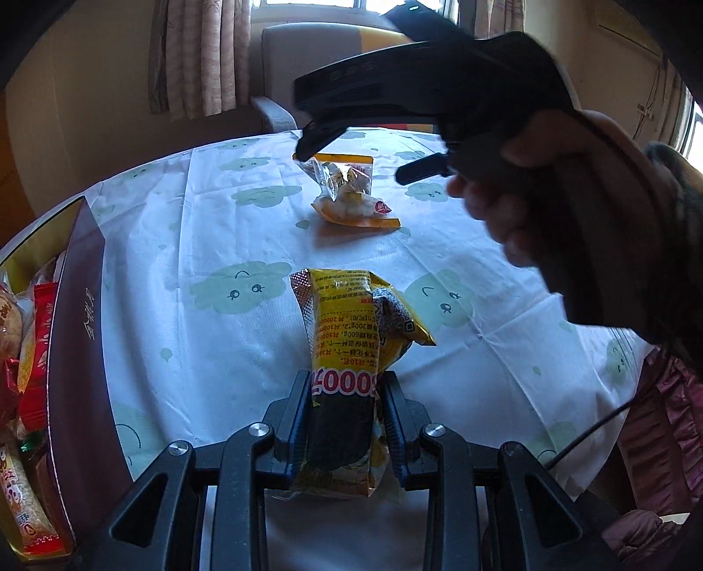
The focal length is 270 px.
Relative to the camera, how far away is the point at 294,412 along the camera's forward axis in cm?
8.6

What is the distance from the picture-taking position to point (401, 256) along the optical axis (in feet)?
0.64

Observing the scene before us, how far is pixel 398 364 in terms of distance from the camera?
5.37 inches

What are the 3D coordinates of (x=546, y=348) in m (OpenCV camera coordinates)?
(0.142, 0.029, 0.150)

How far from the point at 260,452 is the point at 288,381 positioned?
0.06m

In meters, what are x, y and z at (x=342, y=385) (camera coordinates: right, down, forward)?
(-0.001, 0.028, 0.093)

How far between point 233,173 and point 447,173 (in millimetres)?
236

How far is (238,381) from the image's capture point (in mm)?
122

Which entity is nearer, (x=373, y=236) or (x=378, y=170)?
(x=373, y=236)

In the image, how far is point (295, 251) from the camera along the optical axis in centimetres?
18.9

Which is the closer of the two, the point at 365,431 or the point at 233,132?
the point at 365,431

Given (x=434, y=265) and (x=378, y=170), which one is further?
(x=378, y=170)

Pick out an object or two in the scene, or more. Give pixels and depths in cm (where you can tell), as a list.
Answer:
- yellow snack packet [351,333]: 10.2 cm
- dark red box [79,351]
- cloth-covered round table [211,245]: 18.6 cm

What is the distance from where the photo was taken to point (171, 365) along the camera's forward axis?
11.8 cm

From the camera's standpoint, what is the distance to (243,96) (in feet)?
2.59

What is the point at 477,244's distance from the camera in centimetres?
22.0

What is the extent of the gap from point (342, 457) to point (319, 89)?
0.15 m
